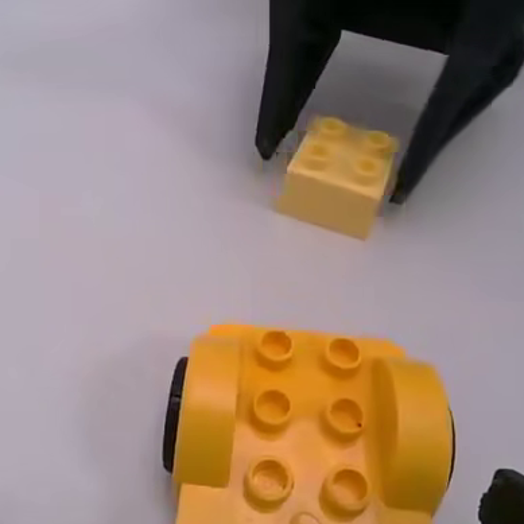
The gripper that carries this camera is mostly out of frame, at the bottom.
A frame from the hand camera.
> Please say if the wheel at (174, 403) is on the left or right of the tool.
left
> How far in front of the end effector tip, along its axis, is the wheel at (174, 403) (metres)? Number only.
0.022
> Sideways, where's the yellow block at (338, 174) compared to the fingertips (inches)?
right: 1.5
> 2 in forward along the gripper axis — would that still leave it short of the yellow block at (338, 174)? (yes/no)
yes
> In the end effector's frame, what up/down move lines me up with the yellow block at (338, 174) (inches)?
up: 1.4
